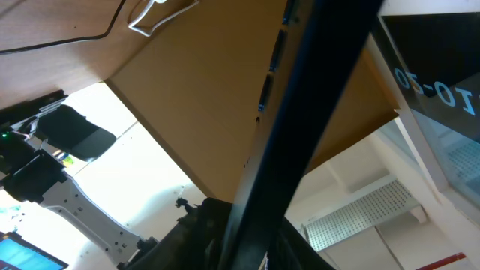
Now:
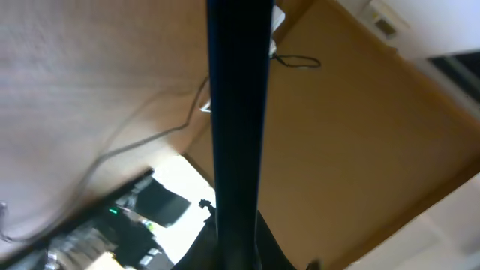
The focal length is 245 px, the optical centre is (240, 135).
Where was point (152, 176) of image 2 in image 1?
[64, 101]
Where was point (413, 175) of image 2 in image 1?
[330, 127]
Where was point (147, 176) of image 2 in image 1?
[57, 100]
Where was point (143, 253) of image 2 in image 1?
[47, 187]
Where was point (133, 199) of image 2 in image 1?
[34, 123]
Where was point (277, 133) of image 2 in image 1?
[214, 70]
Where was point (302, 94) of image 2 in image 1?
[246, 33]
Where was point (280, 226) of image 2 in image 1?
[207, 164]
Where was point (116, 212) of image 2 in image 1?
[8, 137]
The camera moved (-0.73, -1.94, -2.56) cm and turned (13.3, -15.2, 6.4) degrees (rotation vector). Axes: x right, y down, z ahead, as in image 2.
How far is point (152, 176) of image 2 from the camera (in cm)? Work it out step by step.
Same point in image 1: (64, 101)
Lens distortion: small
Corrected for the turn = (64, 101) rotated by (-13.3, 15.2, -6.4) degrees = (149, 173)
Parallax in x = 149 - 152 = -3 px, too small to triangulate
Estimated depth: about 75.7 cm
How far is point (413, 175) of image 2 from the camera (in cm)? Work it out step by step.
Same point in image 1: (330, 127)
Lens distortion: small
Corrected for the turn = (330, 127) rotated by (-13.3, 15.2, -6.4) degrees = (418, 172)
Parallax in x = 418 - 413 = 5 px, too small to triangulate
Estimated depth: about 89.6 cm
